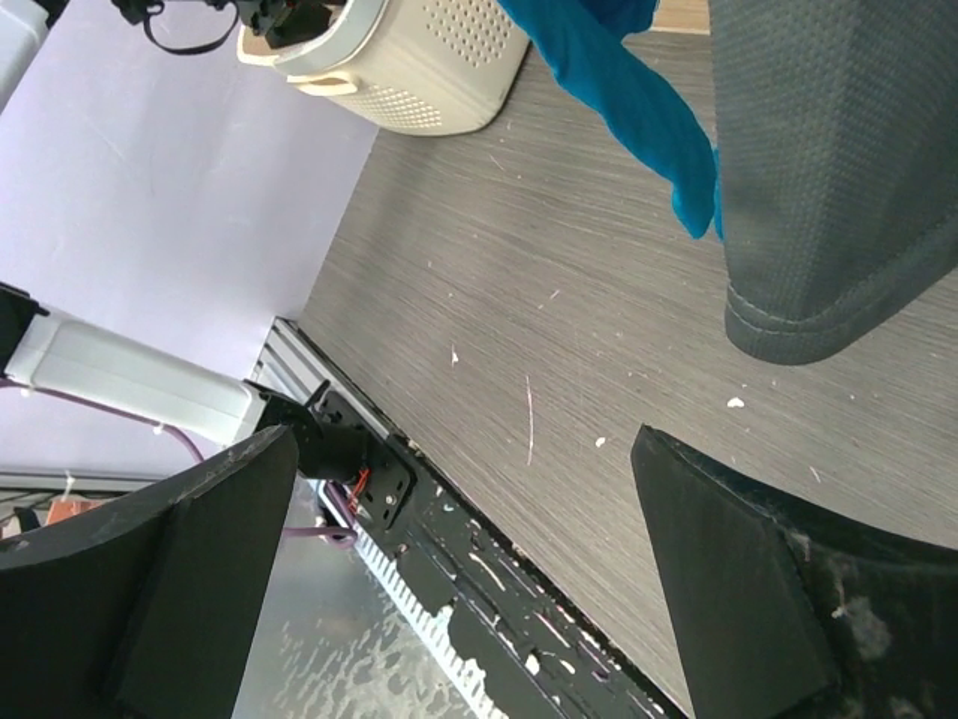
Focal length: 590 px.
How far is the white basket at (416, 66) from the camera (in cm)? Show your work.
True span ≈ 24.2 cm
Opposite edges: (271, 67), (518, 67)
Span in pixels = 518 − 271 = 247 px
Depth = focal length × true span / span in pixels = 590 × 24.2 / 247 = 57.8 cm
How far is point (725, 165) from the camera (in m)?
0.113
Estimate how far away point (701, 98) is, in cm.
45.0
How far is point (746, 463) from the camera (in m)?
0.381
